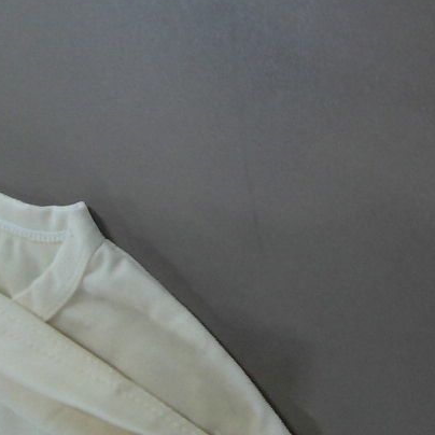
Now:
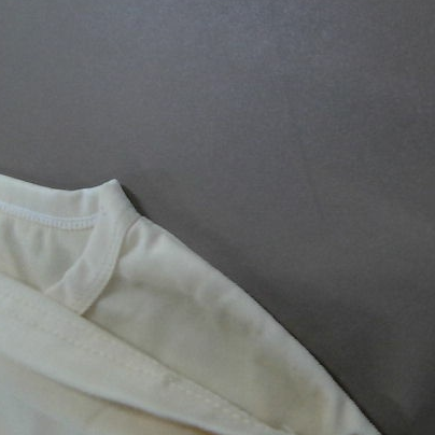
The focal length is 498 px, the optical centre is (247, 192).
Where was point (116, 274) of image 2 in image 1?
[80, 288]
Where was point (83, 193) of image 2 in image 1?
[52, 210]
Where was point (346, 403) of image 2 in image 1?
[270, 416]
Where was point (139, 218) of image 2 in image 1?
[104, 241]
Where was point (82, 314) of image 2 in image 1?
[47, 321]
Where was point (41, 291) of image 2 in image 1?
[10, 296]
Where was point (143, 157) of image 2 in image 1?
[110, 183]
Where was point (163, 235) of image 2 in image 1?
[124, 259]
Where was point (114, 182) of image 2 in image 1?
[82, 205]
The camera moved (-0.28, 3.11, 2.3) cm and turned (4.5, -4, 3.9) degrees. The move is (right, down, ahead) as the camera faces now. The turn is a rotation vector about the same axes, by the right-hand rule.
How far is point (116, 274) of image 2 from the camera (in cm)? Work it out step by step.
Match in image 1: (80, 288)
Lens distortion: small
With the camera's turn undone = (80, 288) rotated by (-4.5, 4, -3.9) degrees = (123, 337)
Disparity in y = 337 - 274 = 63 px
Pixels from centre = 337 - 192 = 145 px
Depth = (focal length * move down - pixels from centre * move ahead) / disparity = (498 * 3.11 - 145 * 2.3) / 63 = (1548.78 - 333.5) / 63 = 1215.28 / 63 = 19.3 cm
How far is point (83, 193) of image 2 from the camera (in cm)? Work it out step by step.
Match in image 1: (52, 210)
Lens distortion: small
With the camera's turn undone = (52, 210) rotated by (-4.5, 4, -3.9) degrees = (93, 260)
Disparity in y = 260 - 193 = 67 px
Pixels from centre = 260 - 192 = 68 px
Depth = (focal length * move down - pixels from centre * move ahead) / disparity = (498 * 3.11 - 68 * 2.3) / 67 = (1548.78 - 156.4) / 67 = 1392.38 / 67 = 20.8 cm
